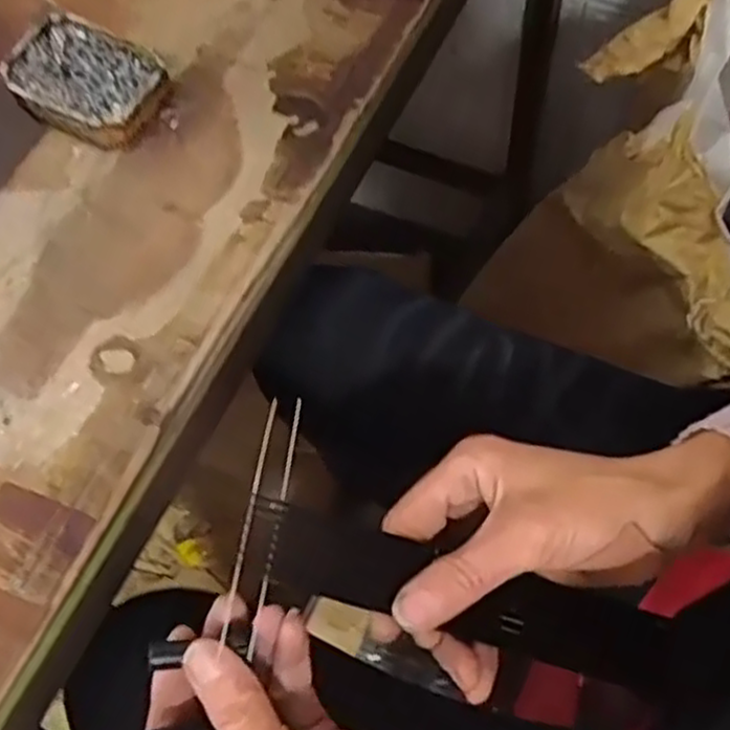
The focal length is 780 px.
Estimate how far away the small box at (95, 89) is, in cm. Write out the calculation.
Opposite edges: (13, 47), (155, 115)
Real span ≈ 9.0 cm
Span in the image = √((155 − 13)² + (115 − 47)²) = 157 px
Depth = focal length × real span ÷ span in the image = 780 × 9.0 ÷ 157 = 44.7 cm
